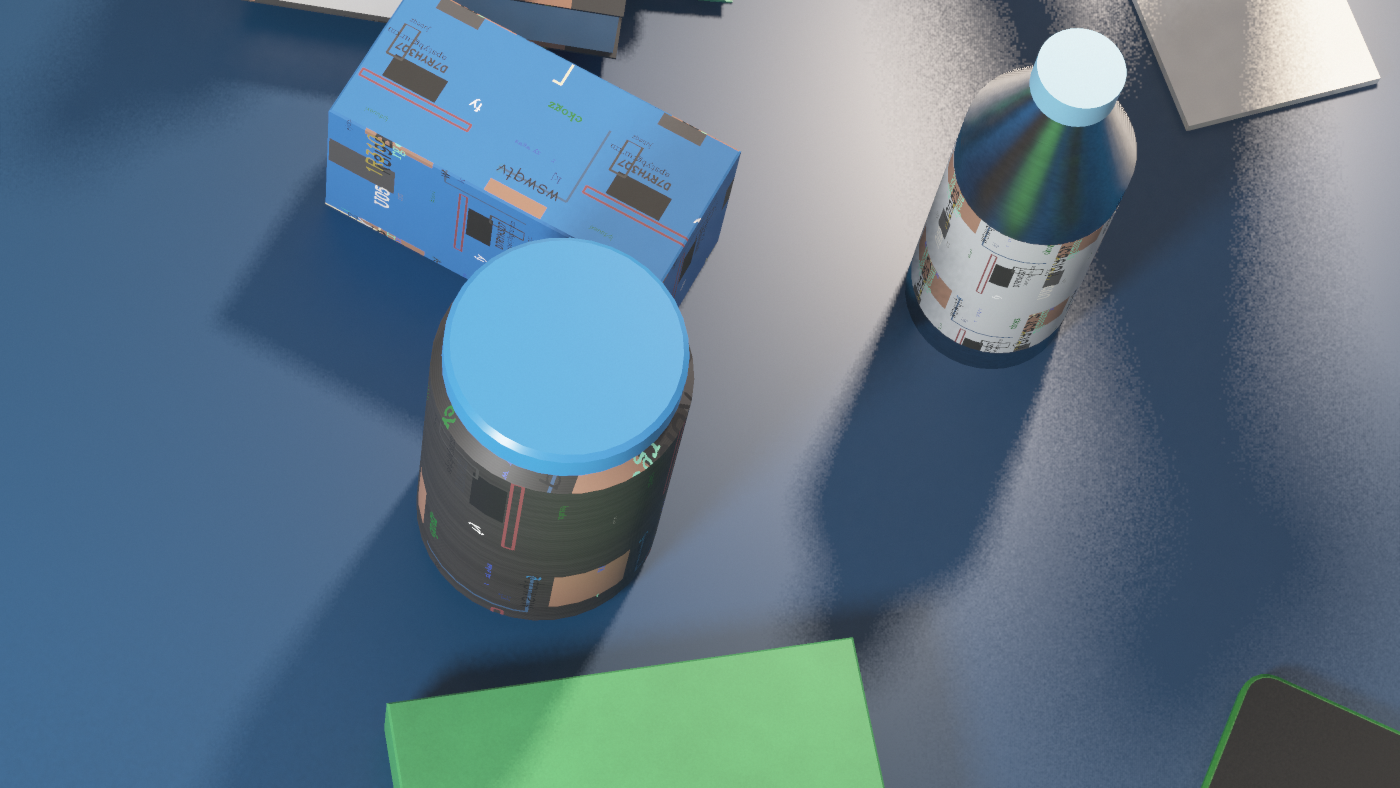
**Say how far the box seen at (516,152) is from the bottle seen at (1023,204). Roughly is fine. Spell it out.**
eighteen centimetres

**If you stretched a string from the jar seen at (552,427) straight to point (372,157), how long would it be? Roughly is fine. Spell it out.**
eighteen centimetres

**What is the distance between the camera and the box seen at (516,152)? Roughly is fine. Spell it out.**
one hundred twenty-nine centimetres

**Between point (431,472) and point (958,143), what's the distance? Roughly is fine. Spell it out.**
twenty-one centimetres

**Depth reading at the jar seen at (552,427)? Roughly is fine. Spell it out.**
one hundred eighteen centimetres

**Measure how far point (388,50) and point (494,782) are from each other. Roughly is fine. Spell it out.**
twenty-six centimetres

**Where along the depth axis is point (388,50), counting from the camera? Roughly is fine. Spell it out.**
one hundred thirty centimetres

